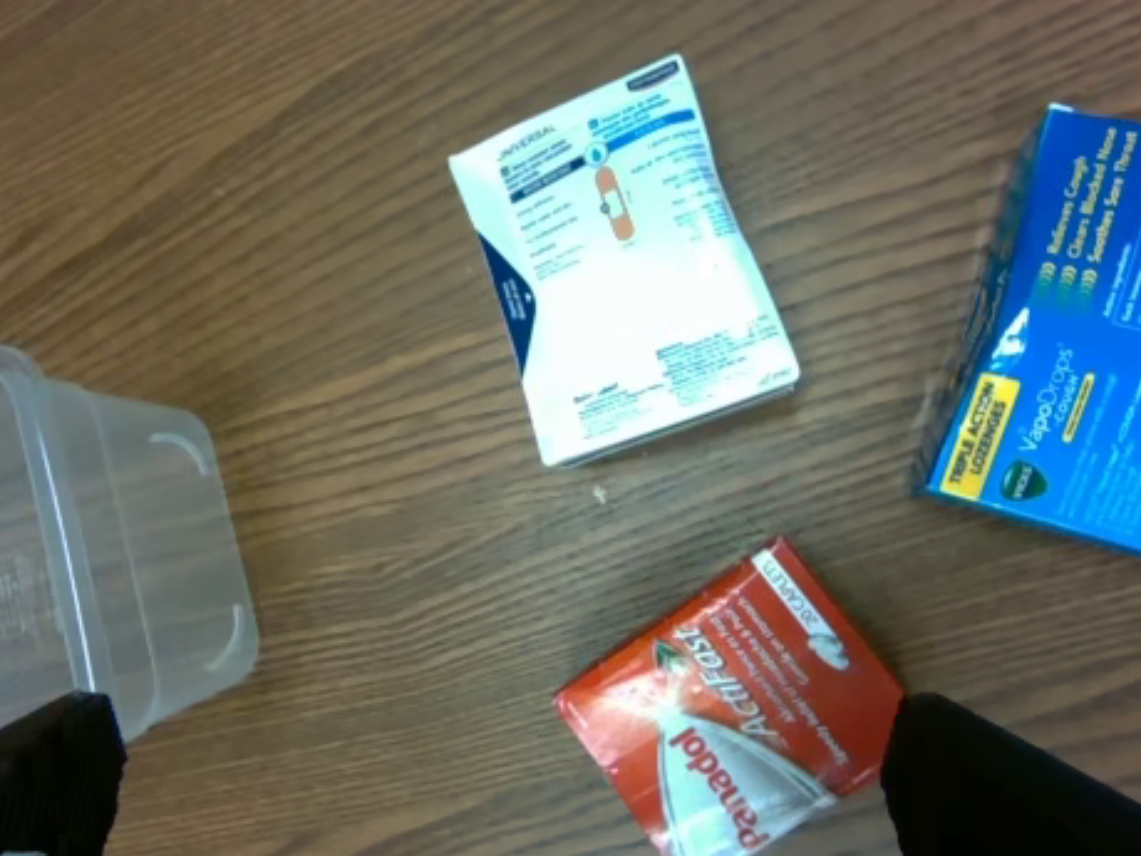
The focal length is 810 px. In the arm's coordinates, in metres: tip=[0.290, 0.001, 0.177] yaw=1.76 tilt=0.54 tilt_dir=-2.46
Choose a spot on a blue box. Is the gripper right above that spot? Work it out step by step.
Blue box: at (1112, 423)
Spot straight below the gripper: (644, 568)
Gap right in the image ≈ 0.126 m
Gap up in the image ≈ 0.045 m
Image right, in the arm's axes = (cos(yaw), sin(yaw)) = (cos(1.76), sin(1.76)) = (-0.188, 0.982)
Image up, in the arm's axes = (-sin(yaw), cos(yaw)) = (-0.982, -0.188)
Move = gap right · image right + gap up · image up = 0.126 · (-0.188, 0.982) + 0.045 · (-0.982, -0.188) = (-0.068, 0.115) m
New position = tip + move = (0.290, 0.001) + (-0.068, 0.115) = (0.222, 0.116) m
Length of the move = √((-0.068)² + 0.115²) = 0.134 m
Lined up (within 0.02 m)? 0.134 ≥ 0.02, so no
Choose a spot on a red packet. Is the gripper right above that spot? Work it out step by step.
Red packet: at (732, 715)
Spot straight below the gripper: (644, 568)
Gap right in the image ≈ 0.029 m
Gap up in the image ≈ -0.039 m
Image right, in the arm's axes = (cos(yaw), sin(yaw)) = (cos(1.76), sin(1.76)) = (-0.188, 0.982)
Image up, in the arm's axes = (-sin(yaw), cos(yaw)) = (-0.982, -0.188)
Move = gap right · image right + gap up · image up = 0.029 · (-0.188, 0.982) + (-0.039) · (-0.982, -0.188) = (0.033, 0.036) m
New position = tip + move = (0.290, 0.001) + (0.033, 0.036) = (0.323, 0.037) m
Length of the move = √(0.033² + 0.036²) = 0.049 m
Lined up (within 0.02 m)? 0.049 ≥ 0.02, so no
